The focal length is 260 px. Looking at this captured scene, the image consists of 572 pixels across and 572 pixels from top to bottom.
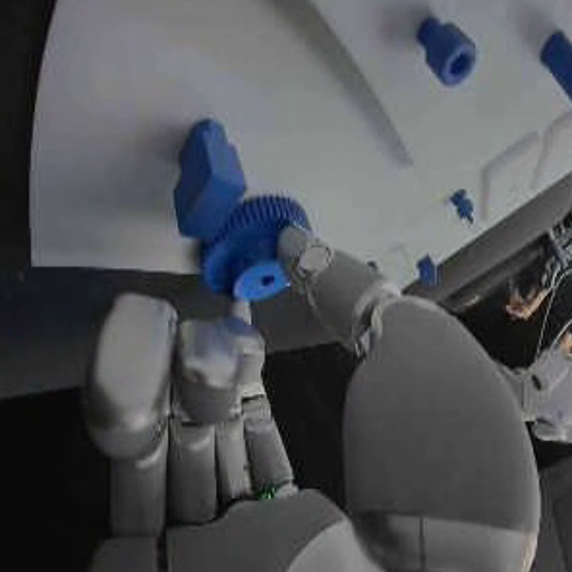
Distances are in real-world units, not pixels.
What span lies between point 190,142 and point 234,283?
0.204ft

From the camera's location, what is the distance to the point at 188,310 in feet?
0.611

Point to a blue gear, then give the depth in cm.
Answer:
[250,250], 12.3 cm

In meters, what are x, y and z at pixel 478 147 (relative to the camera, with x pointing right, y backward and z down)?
(0.120, -0.134, -0.076)

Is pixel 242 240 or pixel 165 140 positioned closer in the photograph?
pixel 165 140

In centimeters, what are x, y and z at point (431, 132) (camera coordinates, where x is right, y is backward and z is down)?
(7.1, -11.3, -6.4)

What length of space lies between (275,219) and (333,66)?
0.056m

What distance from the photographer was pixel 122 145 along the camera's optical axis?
0.241 ft

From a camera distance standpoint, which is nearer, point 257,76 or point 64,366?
point 257,76

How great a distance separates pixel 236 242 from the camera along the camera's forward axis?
0.393 ft

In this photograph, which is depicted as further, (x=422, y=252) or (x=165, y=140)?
(x=422, y=252)

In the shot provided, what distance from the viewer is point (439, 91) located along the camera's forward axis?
0.092 meters

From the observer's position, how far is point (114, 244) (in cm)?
10.4

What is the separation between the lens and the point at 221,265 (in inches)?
5.08

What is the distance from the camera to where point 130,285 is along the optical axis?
0.135m

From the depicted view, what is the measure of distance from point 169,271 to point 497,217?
346mm

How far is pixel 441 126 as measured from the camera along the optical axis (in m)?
0.110

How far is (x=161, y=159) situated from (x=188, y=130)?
0.043 feet
